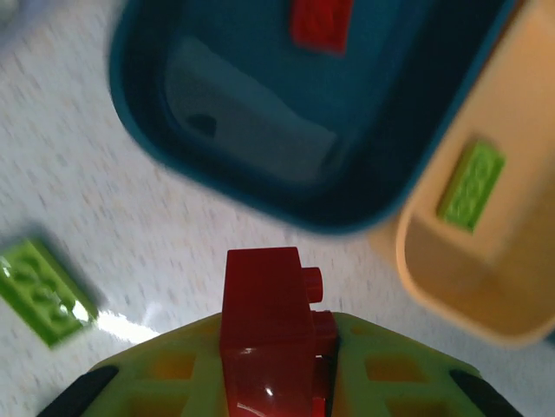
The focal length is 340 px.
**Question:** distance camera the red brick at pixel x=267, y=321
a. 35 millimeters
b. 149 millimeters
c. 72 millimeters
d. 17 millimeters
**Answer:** c

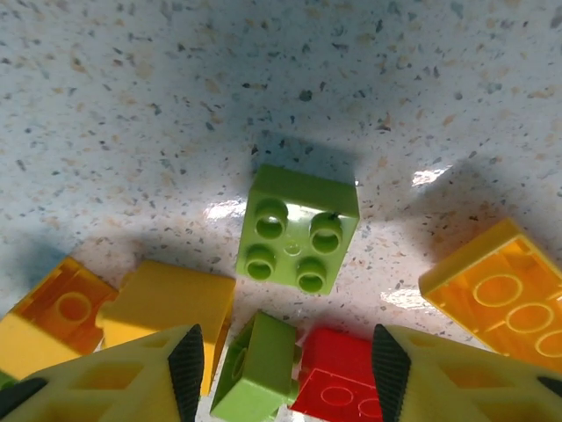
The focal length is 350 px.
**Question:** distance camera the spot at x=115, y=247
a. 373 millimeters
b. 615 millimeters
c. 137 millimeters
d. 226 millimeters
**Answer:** c

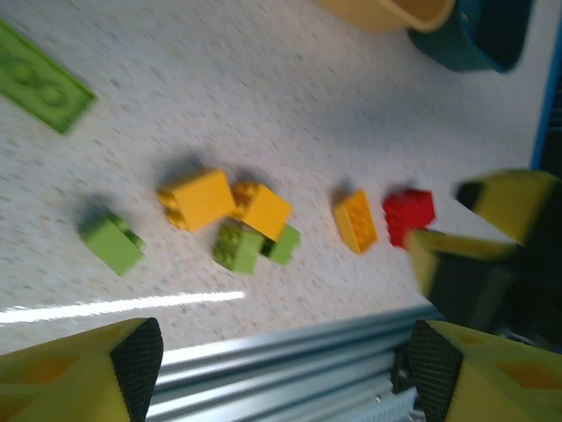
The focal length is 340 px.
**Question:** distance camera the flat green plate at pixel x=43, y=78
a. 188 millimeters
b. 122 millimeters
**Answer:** a

